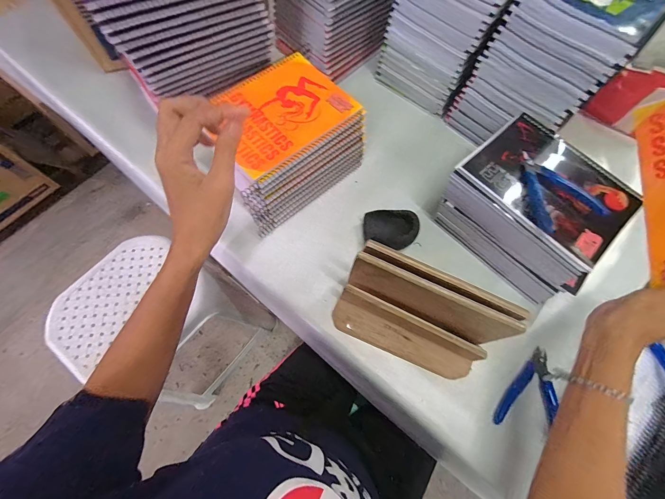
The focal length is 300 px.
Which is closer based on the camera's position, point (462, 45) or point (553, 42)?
point (553, 42)

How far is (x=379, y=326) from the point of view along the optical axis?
428mm

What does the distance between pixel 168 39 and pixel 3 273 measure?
1.291m

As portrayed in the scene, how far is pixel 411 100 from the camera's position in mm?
602

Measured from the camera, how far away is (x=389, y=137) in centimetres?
56.3

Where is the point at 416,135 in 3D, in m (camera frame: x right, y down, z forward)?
(0.158, -0.212, 0.568)

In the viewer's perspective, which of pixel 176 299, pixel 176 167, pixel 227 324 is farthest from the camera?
pixel 227 324

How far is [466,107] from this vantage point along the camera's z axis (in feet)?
1.756

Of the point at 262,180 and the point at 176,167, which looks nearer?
the point at 176,167

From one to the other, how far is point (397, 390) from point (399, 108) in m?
0.503

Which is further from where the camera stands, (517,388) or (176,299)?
(517,388)

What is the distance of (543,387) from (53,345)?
0.868 meters

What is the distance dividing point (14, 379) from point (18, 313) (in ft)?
0.776

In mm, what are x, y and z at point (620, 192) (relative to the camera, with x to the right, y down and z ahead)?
(378, -75, 399)

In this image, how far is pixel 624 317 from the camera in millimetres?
296

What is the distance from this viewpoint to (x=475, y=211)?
1.433 ft

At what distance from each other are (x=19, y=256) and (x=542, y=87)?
65.71 inches

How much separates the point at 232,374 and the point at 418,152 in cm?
98.8

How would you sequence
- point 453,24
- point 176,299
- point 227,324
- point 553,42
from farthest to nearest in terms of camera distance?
1. point 227,324
2. point 453,24
3. point 553,42
4. point 176,299

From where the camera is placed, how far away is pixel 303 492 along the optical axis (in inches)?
10.77

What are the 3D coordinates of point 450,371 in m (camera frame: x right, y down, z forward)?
(0.161, 0.165, 0.412)

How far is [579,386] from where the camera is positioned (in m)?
0.312

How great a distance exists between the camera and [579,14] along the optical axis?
0.363 meters
